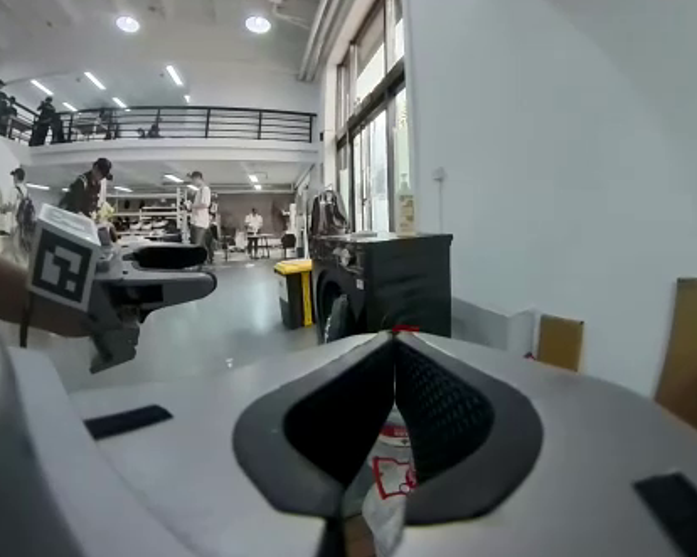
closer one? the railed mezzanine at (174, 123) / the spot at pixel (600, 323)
the spot at pixel (600, 323)
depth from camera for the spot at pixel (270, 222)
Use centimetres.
670.8 cm
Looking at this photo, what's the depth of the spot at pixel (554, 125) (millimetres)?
724 mm
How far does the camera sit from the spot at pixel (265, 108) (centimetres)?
539.5 cm
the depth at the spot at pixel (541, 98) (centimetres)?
73.3 cm
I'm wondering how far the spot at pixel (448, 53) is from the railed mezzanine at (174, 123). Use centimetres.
636.5 cm
